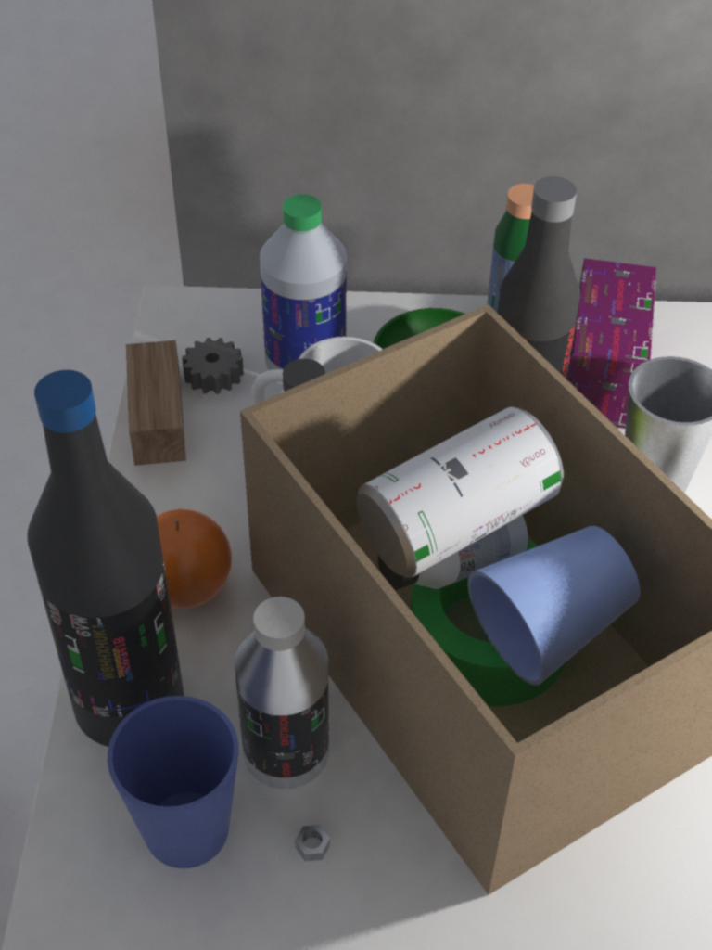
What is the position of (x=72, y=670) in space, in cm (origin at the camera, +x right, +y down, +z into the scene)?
(-17.8, 12.3, 85.1)

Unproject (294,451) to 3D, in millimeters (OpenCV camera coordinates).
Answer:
(-43, -16, 934)

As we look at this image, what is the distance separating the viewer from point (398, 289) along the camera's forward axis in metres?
1.534

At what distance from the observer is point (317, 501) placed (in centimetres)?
83.2

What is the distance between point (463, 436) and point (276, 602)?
0.166m

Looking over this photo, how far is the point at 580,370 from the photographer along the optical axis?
1072mm

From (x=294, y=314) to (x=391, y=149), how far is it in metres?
0.385

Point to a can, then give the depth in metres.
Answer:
(460, 491), 0.838 metres

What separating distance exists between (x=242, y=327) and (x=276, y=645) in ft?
1.519

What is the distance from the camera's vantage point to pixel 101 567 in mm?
767

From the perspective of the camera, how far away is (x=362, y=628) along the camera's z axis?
0.845 metres

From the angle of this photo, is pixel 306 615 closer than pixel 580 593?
No

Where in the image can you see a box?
(611,333)

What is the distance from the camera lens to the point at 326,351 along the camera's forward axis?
106.7 cm

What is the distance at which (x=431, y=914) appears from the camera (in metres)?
0.834

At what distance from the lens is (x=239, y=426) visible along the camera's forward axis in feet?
3.637

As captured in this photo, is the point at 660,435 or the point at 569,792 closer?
the point at 569,792

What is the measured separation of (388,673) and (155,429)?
1.050ft

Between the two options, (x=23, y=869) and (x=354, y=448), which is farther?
(x=354, y=448)
